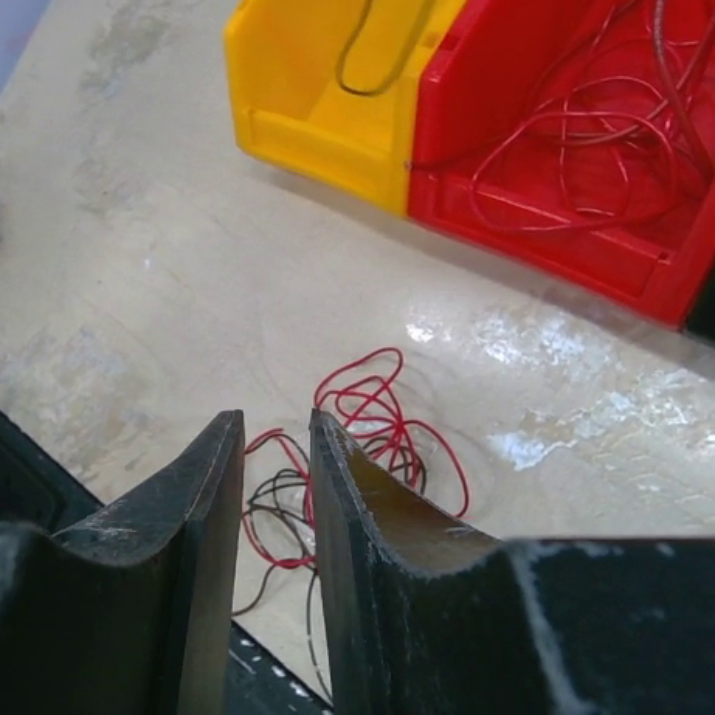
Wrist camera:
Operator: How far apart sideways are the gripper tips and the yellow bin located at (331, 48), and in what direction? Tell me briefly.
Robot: Best guess: 31 mm to the right.
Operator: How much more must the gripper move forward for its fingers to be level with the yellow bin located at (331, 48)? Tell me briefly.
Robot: 277 mm.
